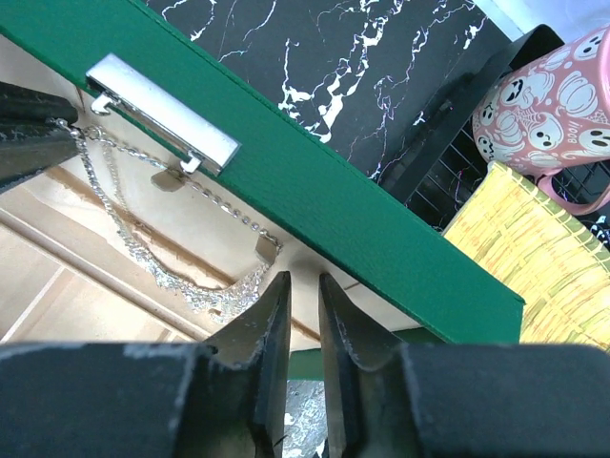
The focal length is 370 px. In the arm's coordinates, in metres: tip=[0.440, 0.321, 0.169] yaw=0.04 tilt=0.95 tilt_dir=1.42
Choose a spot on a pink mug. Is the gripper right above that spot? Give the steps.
Pink mug: pixel (552, 106)
Going straight down, the gripper lands at: (304, 281)
Offset right in the picture ≈ 0.184 m
Offset up in the picture ≈ 0.109 m
Picture right, in the arm's axes = (cos(yaw), sin(yaw)) = (cos(0.04), sin(0.04)) = (0.999, 0.040)
Picture up, in the arm's axes = (-sin(yaw), cos(yaw)) = (-0.040, 0.999)
Move = offset right × picture right + offset up × picture up = 0.184 × (0.999, 0.040) + 0.109 × (-0.040, 0.999) = (0.179, 0.116) m
New position = tip + move = (0.440, 0.321) + (0.179, 0.116) = (0.619, 0.437) m
Distance to move = √(0.179² + 0.116²) = 0.213 m
Lined up (within 0.02 m)? 0.213 ≥ 0.02, so no
